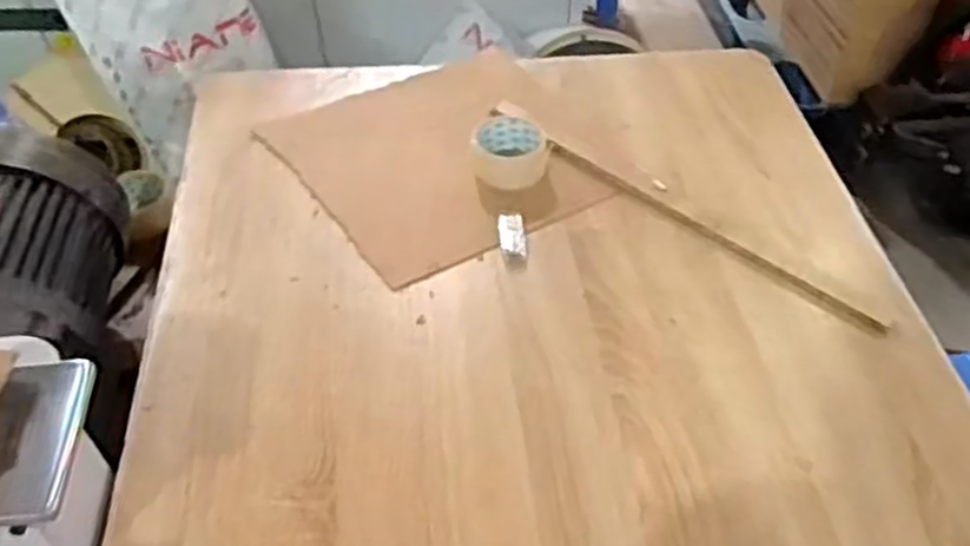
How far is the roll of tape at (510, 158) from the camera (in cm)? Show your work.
Opposite edges: (506, 114), (506, 193)
Actual size: about 9.8 cm
Size in the image = 193 - 114 = 79 px
Focal length: about 810 px
Distance = focal length * actual size / size in the image = 810 * 9.8 / 79 = 100.5 cm
